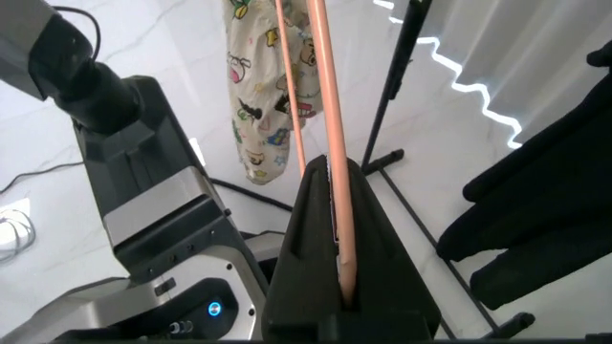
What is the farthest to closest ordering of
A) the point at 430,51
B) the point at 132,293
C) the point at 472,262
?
the point at 430,51, the point at 472,262, the point at 132,293

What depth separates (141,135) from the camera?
0.46m

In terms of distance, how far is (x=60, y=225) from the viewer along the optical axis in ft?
3.81

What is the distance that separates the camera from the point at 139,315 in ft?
1.12

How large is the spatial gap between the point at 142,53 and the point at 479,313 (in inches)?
72.58

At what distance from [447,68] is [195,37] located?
126.4 cm

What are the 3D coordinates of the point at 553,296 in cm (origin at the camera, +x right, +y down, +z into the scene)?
(82.9, 41.9, 101.2)

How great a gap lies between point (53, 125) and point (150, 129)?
1279 millimetres

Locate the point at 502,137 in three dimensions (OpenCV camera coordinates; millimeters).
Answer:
(813, -138, 1256)

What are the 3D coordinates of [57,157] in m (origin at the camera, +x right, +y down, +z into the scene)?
(-1.043, -0.058, 1.294)

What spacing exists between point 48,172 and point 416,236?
4.940 ft

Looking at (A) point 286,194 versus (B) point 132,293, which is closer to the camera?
(B) point 132,293

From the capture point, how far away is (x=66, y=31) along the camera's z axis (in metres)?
0.36

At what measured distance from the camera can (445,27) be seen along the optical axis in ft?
4.40

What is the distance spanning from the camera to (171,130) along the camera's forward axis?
46.7cm

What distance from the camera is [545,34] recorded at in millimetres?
991

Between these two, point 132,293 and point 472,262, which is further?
point 472,262

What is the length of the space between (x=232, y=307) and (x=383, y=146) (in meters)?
1.08

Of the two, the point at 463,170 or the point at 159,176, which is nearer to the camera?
the point at 159,176

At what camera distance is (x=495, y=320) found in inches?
39.59

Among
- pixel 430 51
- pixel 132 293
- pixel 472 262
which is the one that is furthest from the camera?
pixel 430 51

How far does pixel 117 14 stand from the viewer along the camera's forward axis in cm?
168.0

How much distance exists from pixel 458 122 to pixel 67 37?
135.5 centimetres
